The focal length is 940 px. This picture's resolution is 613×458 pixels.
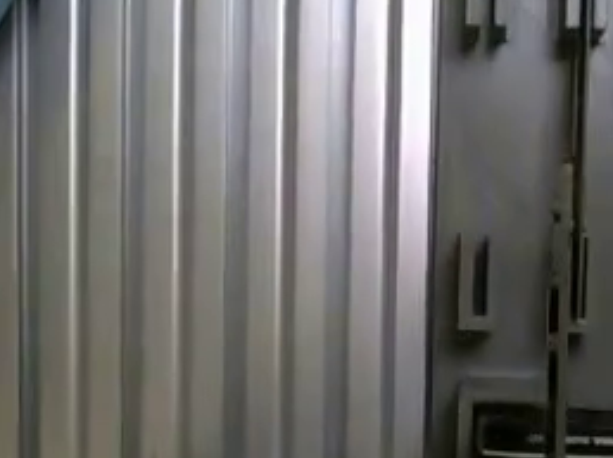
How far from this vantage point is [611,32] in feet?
1.153

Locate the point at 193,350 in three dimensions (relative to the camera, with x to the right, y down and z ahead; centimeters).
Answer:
(-4.3, 4.8, 37.5)

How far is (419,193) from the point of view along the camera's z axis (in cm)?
36.7

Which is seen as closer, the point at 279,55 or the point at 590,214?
the point at 590,214

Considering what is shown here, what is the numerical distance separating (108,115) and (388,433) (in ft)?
0.540

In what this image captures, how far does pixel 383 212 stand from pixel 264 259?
0.163ft

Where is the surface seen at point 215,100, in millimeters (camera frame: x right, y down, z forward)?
(-34, -49, 379)

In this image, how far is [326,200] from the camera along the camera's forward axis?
1.219ft

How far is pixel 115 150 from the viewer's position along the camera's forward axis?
0.384m

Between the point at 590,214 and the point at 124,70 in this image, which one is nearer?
the point at 590,214

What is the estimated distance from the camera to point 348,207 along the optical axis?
0.371 meters

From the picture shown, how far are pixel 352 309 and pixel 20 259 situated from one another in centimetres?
13.1

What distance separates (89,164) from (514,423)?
0.196 meters

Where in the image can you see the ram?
(554, 357)

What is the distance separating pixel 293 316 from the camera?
1.217 feet

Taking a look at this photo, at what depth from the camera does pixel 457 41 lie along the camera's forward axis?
36.3cm

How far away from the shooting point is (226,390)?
37.3 cm
